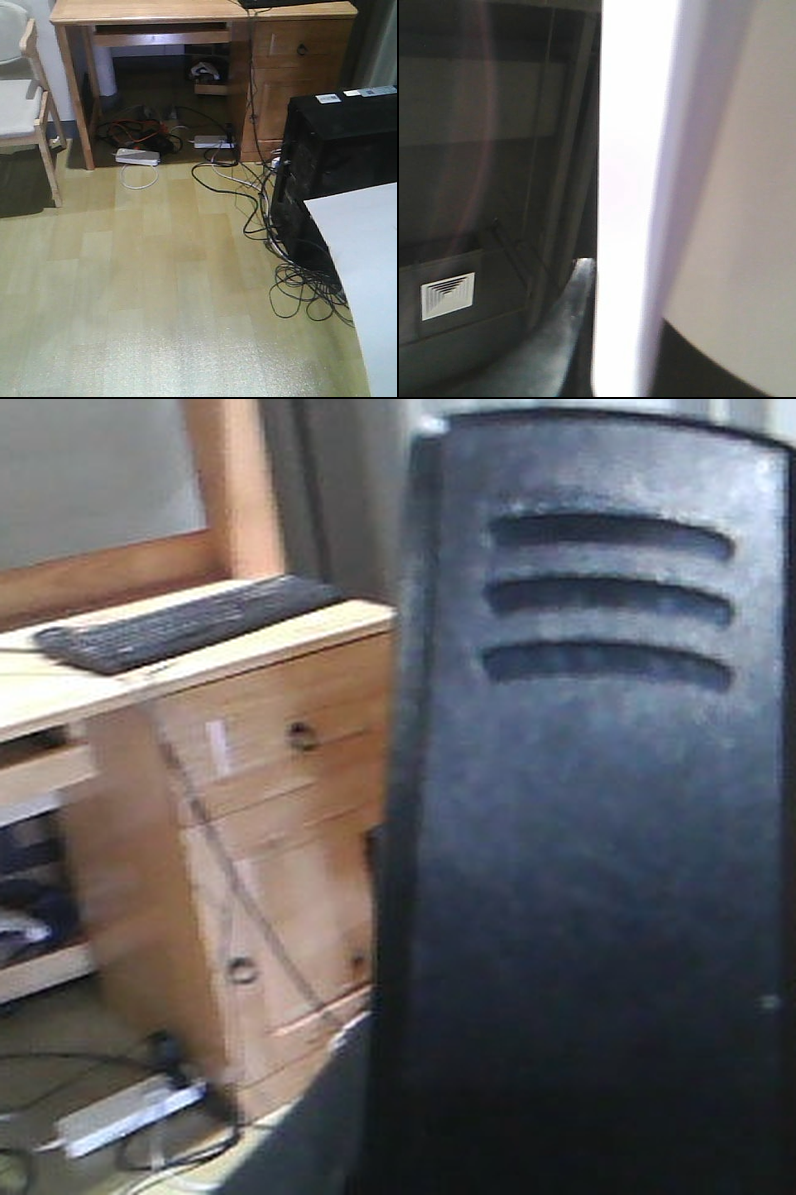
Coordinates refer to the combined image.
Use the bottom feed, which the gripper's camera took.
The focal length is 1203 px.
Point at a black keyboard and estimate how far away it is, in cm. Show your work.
Pixel: (184, 620)
Edges: (50, 658), (344, 591)
Size in the image = sqrt((344 - 50)**2 + (658 - 591)**2) = 302 px
Physical size ~ 44.2 cm
Depth = focal length * physical size / size in the image = 1203 * 44.2 / 302 = 176.1 cm
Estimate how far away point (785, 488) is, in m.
0.102
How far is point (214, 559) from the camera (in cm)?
217.9
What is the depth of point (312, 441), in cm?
255.1
